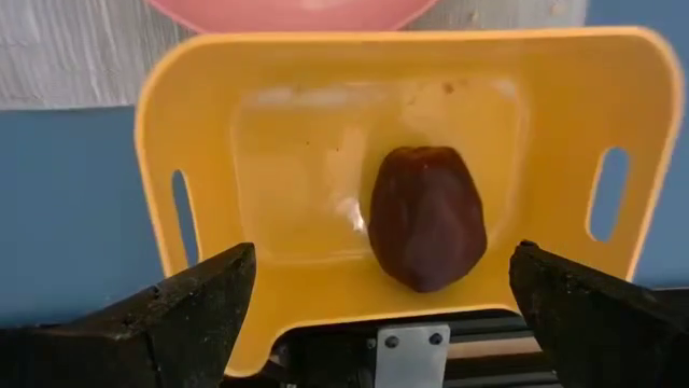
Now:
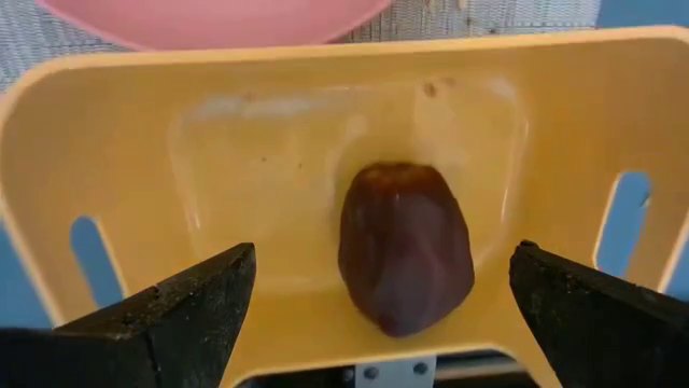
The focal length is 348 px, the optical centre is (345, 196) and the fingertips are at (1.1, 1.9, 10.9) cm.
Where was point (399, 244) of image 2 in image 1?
[426, 210]
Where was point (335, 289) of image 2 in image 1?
[364, 259]
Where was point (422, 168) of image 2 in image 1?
[444, 149]
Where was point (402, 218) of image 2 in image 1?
[428, 187]
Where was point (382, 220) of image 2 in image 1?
[411, 190]
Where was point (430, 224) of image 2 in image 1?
[451, 194]
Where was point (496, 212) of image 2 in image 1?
[504, 193]
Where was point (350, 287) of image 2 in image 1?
[379, 254]
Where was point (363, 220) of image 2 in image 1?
[395, 189]
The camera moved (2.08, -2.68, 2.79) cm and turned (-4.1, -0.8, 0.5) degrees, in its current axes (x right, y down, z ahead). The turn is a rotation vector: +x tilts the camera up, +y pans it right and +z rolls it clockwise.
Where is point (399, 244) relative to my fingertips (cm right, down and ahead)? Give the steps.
Same point in image 1: (426, 210)
Lens distortion: small
Corrected for the turn = (426, 210) rotated by (4.1, 0.8, -0.5) degrees = (431, 184)
Disparity in y = 184 - 244 = -60 px
Pixels from centre = 184 - 196 = -12 px
Depth = (focal length * move down - pixels from centre * move ahead) / disparity = (348 * (-2.68) - (-12) * 2.79) / (-60) = (-932.64 - (-33.48)) / (-60) = -899.16 / (-60) = 15.0 cm
Right of the camera = (x - centre x) * depth / focal length = (399 - 345) * 15.0 / 348 = 2.3 cm
Down from the camera = (y - centre y) * depth / focal length = (244 - 196) * 15.0 / 348 = 2.1 cm
Offset = (right, down, depth) - fingertips = (2.3, 2.1, 15.0) - (1.1, 1.9, 10.9) = (1.2, 0.2, 4.1) cm
Between the fingers? no
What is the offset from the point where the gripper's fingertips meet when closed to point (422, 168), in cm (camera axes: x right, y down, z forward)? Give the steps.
Same point in image 1: (444, 149)
Lens distortion: small
Corrected for the turn = (444, 149) rotated by (4.1, 0.8, -0.5) degrees = (450, 122)
Disparity in y = 122 - 168 = -46 px
Pixels from centre = 122 - 196 = -74 px
Depth = (focal length * move down - pixels from centre * move ahead) / disparity = (348 * (-2.68) - (-74) * 2.79) / (-46) = (-932.64 - (-206.46)) / (-46) = -726.18 / (-46) = 15.8 cm
Right of the camera = (x - centre x) * depth / focal length = (422 - 345) * 15.8 / 348 = 3.5 cm
Down from the camera = (y - centre y) * depth / focal length = (168 - 196) * 15.8 / 348 = -1.3 cm
Offset = (right, down, depth) - fingertips = (3.5, -1.3, 15.8) - (1.1, 1.9, 10.9) = (2.4, -3.2, 4.9) cm
Between the fingers? no
